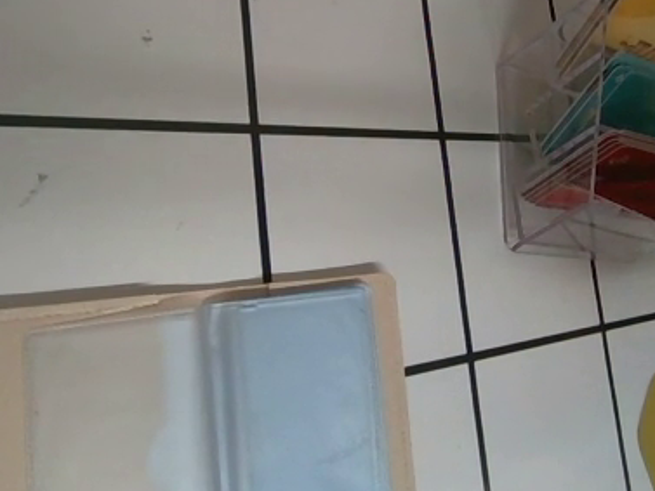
### what in-plane offset gets the end effector aligned with the card holder at column 98, row 443 in the wrist cam view
(Unit: centimeters)
6.1 centimeters left and 9.8 centimeters down

### how far till the fingertips are even with the card holder at column 98, row 443
(Unit: centimeters)
Around 7.6 centimeters

